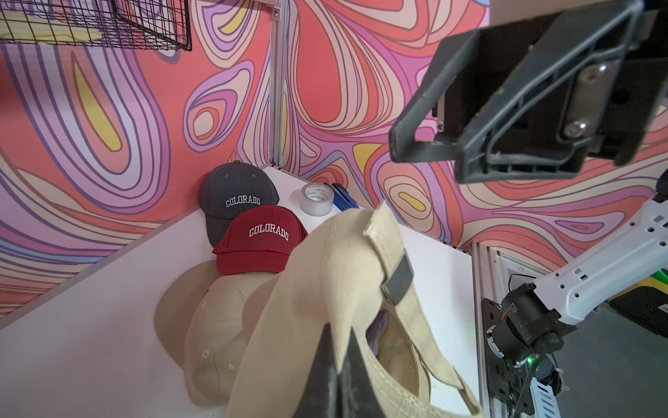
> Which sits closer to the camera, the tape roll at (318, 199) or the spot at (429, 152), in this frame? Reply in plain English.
The spot at (429, 152) is closer to the camera.
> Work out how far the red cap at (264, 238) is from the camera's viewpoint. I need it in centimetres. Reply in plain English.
Roughly 46.1 centimetres.
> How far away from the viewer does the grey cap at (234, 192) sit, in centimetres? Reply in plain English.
55.9 centimetres, roughly.
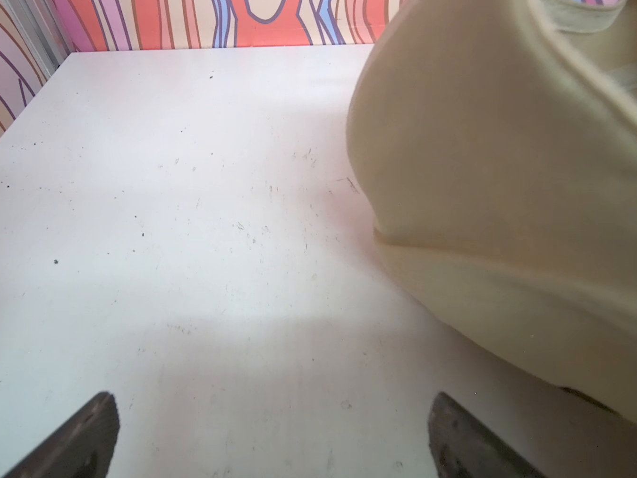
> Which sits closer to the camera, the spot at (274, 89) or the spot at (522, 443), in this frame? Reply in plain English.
The spot at (522, 443) is closer to the camera.
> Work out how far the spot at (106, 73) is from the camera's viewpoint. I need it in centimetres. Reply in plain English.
Roughly 30.8 centimetres.
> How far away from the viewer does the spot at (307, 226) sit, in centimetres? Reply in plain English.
21.1 centimetres, roughly.
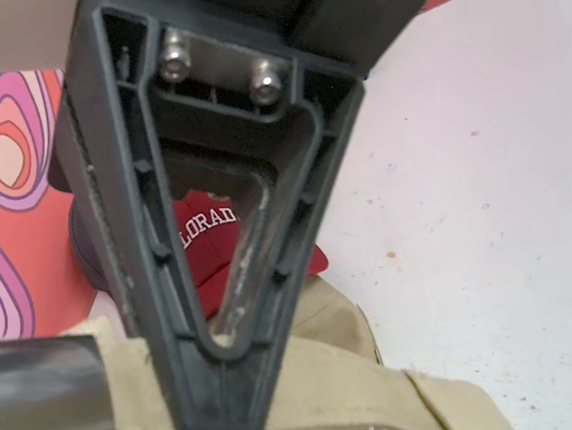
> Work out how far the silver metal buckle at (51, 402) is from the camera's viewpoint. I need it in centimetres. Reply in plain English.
Roughly 7.3 centimetres.
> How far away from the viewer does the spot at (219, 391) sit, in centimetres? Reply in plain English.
8.7 centimetres, roughly.
